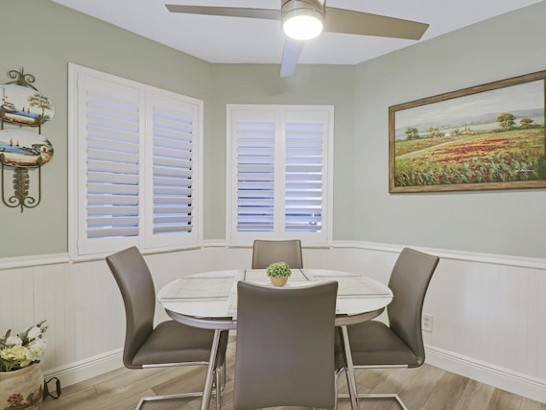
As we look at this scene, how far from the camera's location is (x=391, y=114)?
2804mm

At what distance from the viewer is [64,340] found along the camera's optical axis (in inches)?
89.2

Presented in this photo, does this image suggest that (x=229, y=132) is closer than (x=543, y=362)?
No

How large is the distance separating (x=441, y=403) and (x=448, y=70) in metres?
2.50

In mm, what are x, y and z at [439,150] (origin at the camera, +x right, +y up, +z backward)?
(1411, 461, -2505)

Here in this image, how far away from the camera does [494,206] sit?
7.27 ft

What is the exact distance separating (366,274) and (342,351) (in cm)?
139

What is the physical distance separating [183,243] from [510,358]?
2798 millimetres

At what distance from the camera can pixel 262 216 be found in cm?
311

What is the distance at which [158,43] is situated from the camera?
2.78m

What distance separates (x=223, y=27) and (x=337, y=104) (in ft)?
4.21

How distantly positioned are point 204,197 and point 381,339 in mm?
2085

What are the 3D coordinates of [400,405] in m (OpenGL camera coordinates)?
(0.82, -1.29, -1.92)

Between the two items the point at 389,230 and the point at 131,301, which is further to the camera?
the point at 389,230

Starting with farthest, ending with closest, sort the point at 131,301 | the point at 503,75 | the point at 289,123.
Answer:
the point at 289,123, the point at 503,75, the point at 131,301

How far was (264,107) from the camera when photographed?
3086mm

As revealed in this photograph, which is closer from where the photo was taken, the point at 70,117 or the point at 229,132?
the point at 70,117

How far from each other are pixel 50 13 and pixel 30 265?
1.76 m

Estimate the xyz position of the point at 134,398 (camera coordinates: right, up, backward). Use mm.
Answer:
(-925, -1302, -2081)

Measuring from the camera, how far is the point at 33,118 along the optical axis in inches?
83.6

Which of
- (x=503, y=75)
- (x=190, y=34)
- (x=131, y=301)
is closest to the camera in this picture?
(x=131, y=301)

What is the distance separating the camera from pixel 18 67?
2.08 m

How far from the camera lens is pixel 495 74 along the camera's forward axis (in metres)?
2.21
